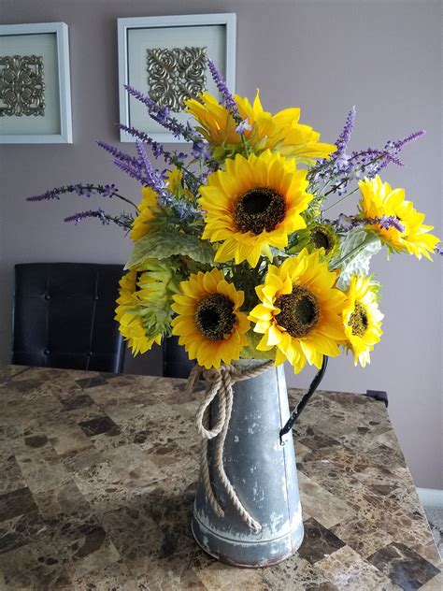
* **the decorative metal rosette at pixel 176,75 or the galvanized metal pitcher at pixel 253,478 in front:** The galvanized metal pitcher.
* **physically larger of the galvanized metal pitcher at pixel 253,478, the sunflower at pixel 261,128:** The galvanized metal pitcher.
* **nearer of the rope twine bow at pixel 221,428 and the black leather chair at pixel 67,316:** The rope twine bow.
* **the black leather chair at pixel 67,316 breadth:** 0.46 meters.
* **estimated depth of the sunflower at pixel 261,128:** 1.02 meters.
